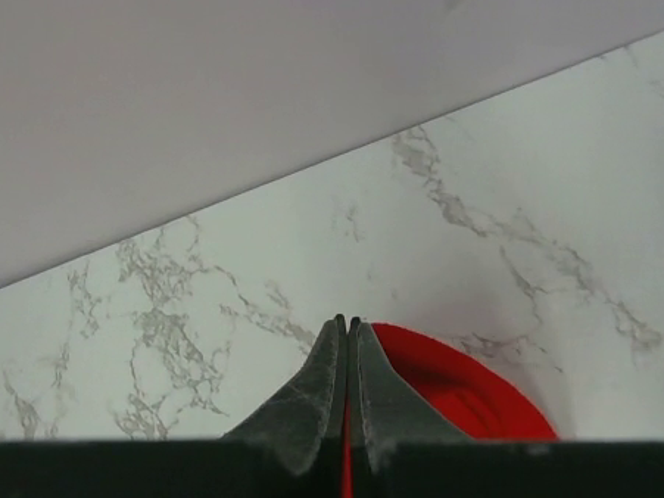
Please report the distance between the lens and the surface at x=479, y=102. Use centimeters. Roughly is fine.
Approx. 28 centimetres

Work out how far the surface at x=286, y=207 is from the camera's viewpoint. Use centimeters. Roughly is fine.
Approx. 30 centimetres

Is the surface at x=156, y=346 nearer the camera than the surface at x=43, y=168 is? (yes/no)
No

Given 30 centimetres, is the surface at x=517, y=299 nearer the camera than that? (yes/no)
Yes

